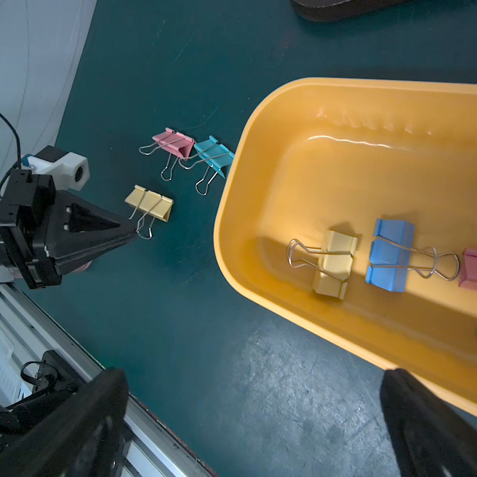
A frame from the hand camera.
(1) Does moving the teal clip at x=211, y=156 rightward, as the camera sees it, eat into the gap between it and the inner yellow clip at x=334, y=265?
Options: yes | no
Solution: yes
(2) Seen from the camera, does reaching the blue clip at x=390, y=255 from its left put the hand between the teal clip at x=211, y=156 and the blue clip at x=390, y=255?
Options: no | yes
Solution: yes
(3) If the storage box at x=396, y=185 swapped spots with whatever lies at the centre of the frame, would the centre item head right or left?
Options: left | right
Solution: right
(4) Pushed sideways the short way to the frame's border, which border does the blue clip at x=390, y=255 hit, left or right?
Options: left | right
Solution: right
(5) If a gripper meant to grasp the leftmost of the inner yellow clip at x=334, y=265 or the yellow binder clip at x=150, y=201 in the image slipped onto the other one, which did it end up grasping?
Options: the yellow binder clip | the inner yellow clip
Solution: the inner yellow clip
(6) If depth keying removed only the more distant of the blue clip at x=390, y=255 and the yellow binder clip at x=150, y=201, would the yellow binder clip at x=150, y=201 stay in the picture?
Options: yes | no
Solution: no
